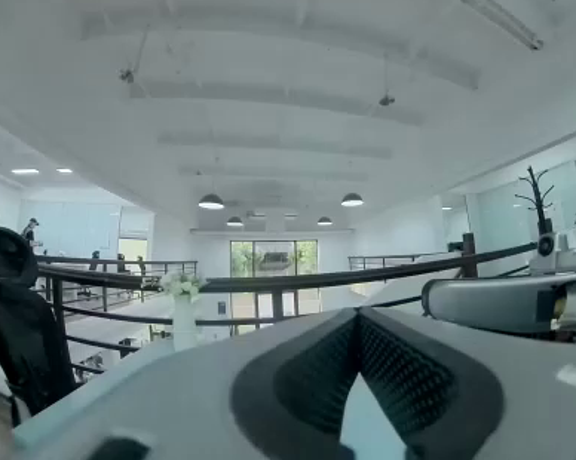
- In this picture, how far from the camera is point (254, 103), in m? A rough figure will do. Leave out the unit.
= 3.49
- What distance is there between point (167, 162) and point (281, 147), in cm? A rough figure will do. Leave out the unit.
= 284
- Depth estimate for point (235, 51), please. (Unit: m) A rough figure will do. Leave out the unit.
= 2.54
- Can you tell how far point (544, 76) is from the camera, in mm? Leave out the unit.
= 1291
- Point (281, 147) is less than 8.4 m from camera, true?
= yes
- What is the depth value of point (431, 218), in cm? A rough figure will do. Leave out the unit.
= 408
